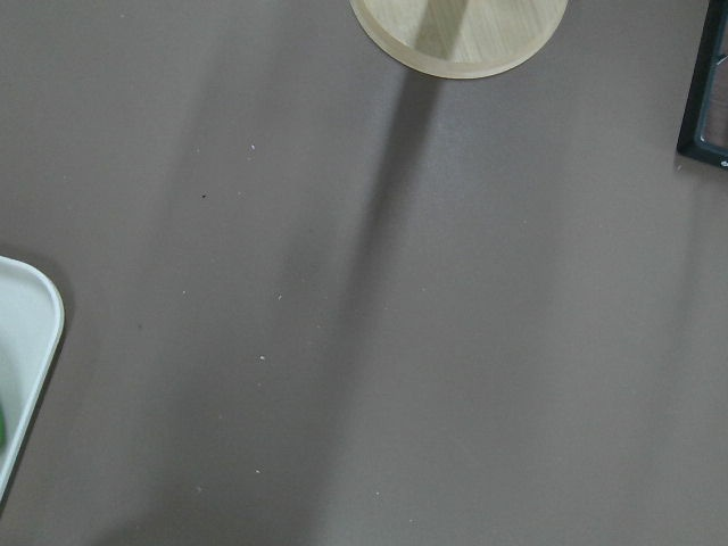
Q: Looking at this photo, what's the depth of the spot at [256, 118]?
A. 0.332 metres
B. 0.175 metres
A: A
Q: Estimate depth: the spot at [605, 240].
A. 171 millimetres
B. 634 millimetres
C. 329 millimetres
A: C
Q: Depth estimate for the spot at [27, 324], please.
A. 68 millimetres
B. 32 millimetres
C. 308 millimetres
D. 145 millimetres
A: C
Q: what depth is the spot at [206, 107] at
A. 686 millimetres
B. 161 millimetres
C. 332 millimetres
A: C
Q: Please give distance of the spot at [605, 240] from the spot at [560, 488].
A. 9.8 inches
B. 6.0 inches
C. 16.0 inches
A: B
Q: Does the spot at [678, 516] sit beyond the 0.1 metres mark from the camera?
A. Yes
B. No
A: A
